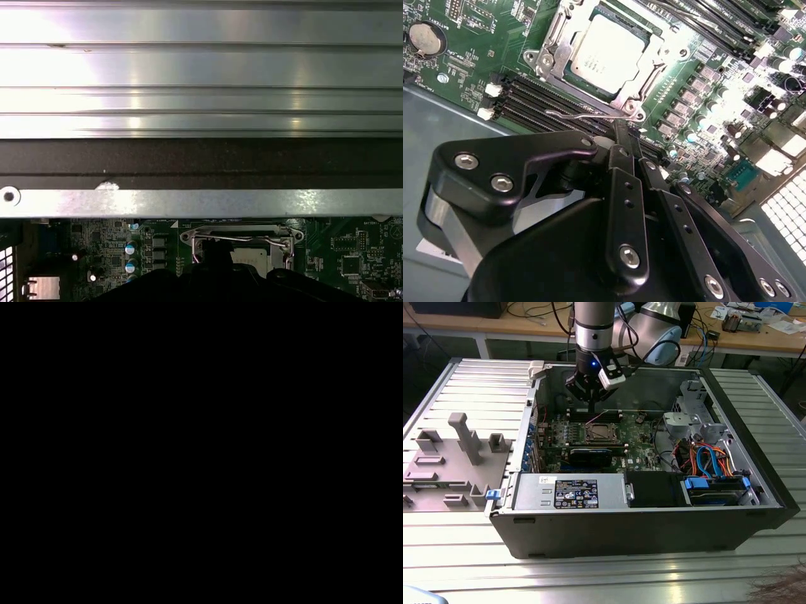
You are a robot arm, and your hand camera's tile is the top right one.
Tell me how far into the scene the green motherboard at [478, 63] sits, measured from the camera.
18.2cm from the camera.

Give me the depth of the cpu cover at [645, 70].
The cpu cover at [645, 70] sits about 17.7cm away.

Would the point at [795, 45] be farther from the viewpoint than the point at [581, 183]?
yes

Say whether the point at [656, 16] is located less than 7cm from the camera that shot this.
no

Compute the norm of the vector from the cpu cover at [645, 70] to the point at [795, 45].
It comes to 10.7cm.

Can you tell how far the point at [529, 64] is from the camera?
The depth is 18.1cm.

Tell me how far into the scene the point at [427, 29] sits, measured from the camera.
About 16.5cm.

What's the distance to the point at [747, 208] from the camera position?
I'd estimate 21.0cm.

